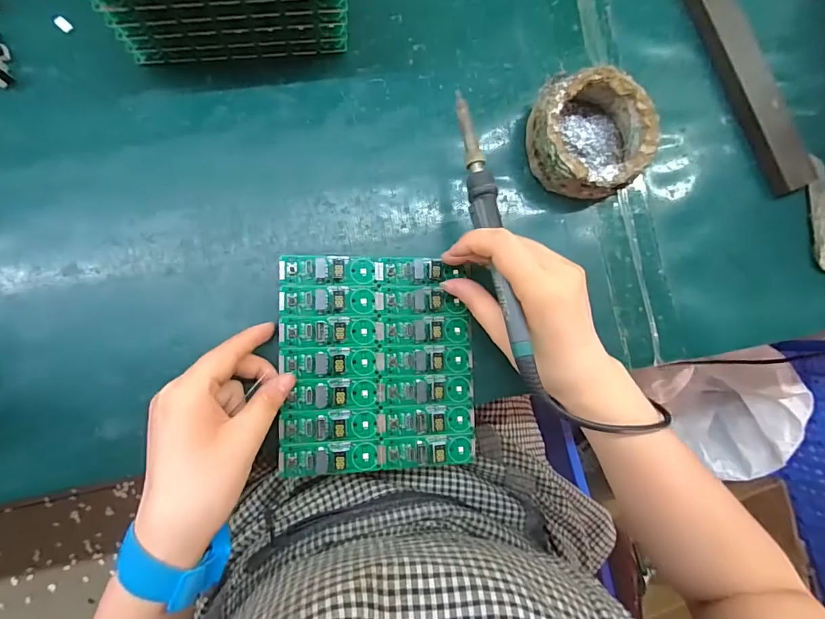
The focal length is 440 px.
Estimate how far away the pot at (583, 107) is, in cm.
32.6
